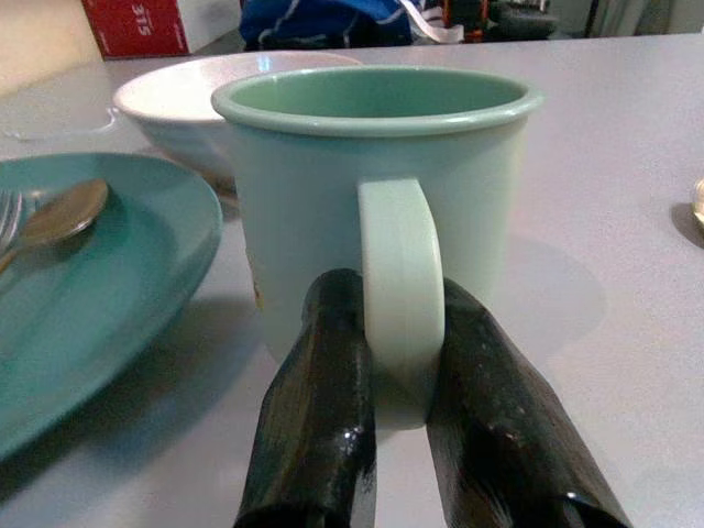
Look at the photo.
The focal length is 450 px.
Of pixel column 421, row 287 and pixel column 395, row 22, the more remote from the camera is pixel column 395, row 22.
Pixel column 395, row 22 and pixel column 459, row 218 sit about 663 millimeters from each other.
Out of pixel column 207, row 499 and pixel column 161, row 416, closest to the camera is pixel column 207, row 499.
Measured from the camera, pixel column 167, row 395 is 145 millimeters away.
